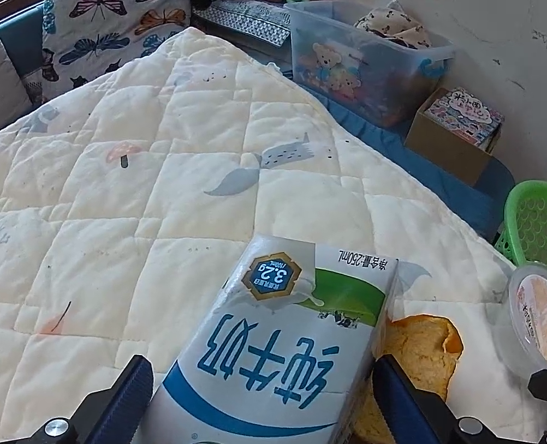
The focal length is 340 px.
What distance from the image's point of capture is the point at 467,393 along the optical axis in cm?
13.6

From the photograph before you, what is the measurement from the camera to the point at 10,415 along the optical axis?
0.110 m

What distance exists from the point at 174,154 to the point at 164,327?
0.440 feet

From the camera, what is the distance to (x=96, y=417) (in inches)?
2.61

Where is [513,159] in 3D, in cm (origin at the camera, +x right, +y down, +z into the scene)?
(70.5, -21.4, 80.0)

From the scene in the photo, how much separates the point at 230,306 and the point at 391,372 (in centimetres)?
6.1

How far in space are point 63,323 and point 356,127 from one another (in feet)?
2.636

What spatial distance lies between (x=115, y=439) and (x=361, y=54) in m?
0.878

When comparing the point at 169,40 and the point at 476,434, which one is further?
the point at 169,40

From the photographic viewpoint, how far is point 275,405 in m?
0.086

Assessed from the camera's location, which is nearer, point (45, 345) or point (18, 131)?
point (45, 345)

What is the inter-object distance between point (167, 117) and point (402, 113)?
0.716 meters

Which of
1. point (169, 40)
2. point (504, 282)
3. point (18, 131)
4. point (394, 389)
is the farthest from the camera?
point (169, 40)

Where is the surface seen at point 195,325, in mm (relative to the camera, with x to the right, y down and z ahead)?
(-38, 50, 154)

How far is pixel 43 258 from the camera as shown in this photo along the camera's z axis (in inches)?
6.82

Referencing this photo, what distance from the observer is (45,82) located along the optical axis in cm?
94.4

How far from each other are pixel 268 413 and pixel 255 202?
143 millimetres

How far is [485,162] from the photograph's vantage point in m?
0.665

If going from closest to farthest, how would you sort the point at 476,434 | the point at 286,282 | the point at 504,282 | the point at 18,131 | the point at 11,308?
the point at 476,434
the point at 286,282
the point at 11,308
the point at 504,282
the point at 18,131

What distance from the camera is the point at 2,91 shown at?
0.824 m

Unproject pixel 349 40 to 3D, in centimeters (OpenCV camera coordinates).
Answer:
(19.3, -46.5, 75.0)

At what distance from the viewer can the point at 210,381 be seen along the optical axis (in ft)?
0.320

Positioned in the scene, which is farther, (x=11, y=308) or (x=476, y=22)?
(x=476, y=22)
